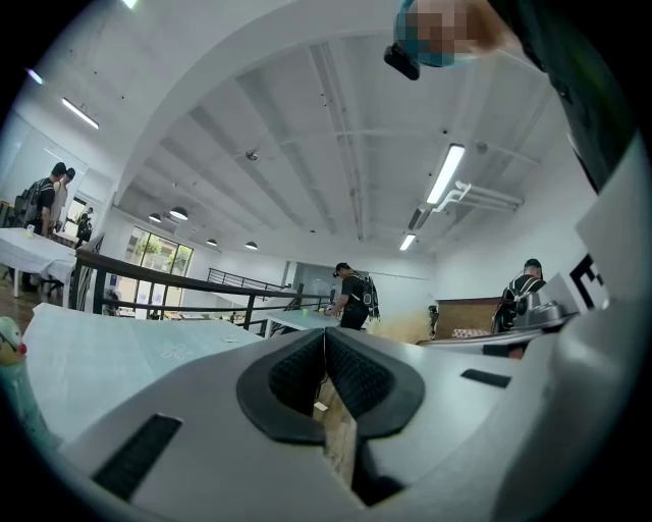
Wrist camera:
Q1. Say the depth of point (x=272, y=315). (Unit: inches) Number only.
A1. 68.5

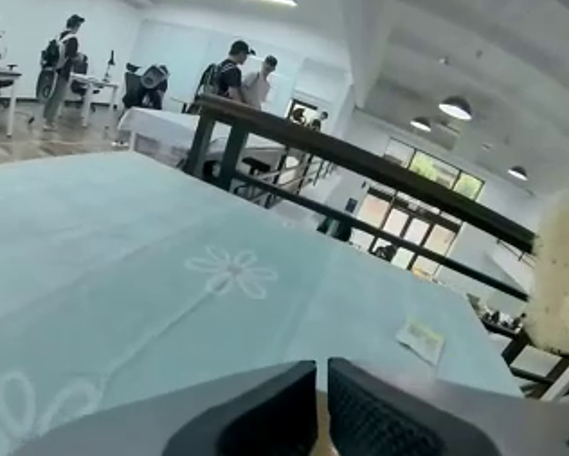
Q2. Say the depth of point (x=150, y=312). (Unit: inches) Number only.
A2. 12.5

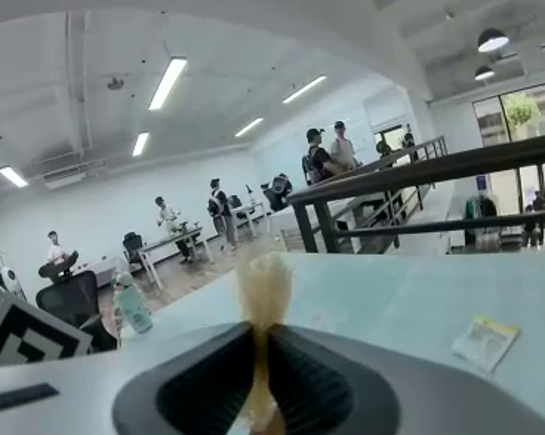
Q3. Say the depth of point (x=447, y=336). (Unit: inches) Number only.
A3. 12.3

